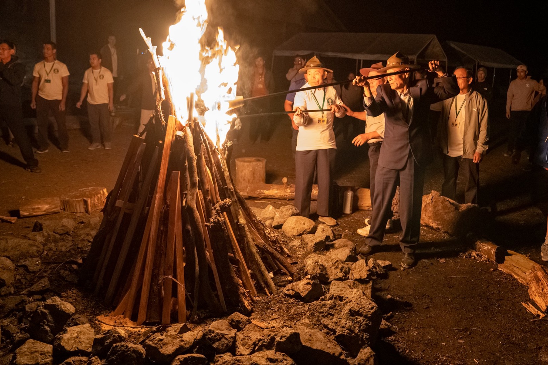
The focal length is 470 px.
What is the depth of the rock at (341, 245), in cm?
549.2
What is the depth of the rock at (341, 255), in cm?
498.8
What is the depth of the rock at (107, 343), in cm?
316.4
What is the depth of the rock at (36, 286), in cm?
397.3
